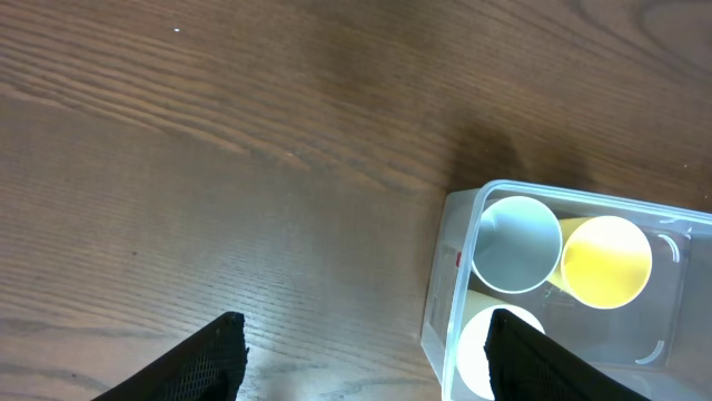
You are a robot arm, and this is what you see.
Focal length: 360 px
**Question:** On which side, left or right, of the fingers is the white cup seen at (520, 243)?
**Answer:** right

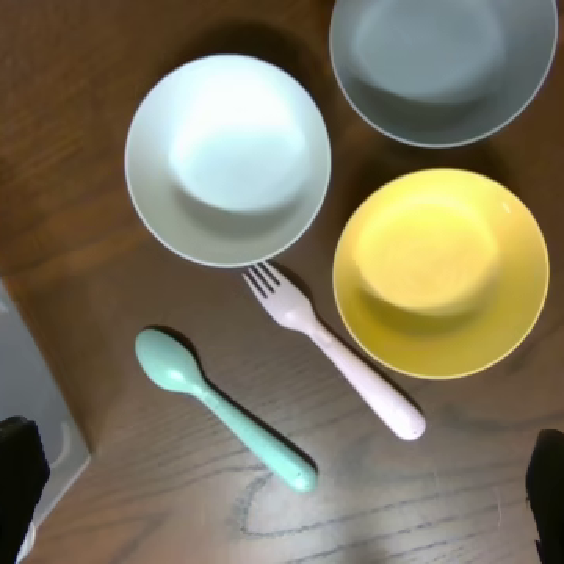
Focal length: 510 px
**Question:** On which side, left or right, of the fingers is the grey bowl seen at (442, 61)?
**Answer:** right

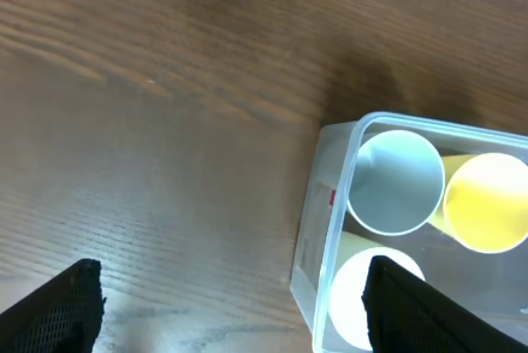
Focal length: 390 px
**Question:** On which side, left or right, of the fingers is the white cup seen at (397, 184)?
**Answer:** right

